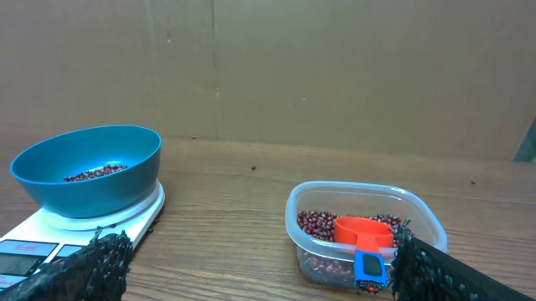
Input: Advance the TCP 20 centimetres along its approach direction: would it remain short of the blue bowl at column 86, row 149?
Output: yep
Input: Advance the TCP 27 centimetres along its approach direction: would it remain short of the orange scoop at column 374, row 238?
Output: nope
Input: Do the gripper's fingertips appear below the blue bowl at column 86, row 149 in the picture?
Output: yep
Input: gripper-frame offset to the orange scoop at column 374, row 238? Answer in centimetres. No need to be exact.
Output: 10 centimetres right / 11 centimetres down / 13 centimetres forward
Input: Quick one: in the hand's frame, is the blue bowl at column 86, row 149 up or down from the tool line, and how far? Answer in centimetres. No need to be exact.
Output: 10 centimetres down
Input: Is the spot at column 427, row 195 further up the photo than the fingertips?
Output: yep
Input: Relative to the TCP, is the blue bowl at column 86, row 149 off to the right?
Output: nope
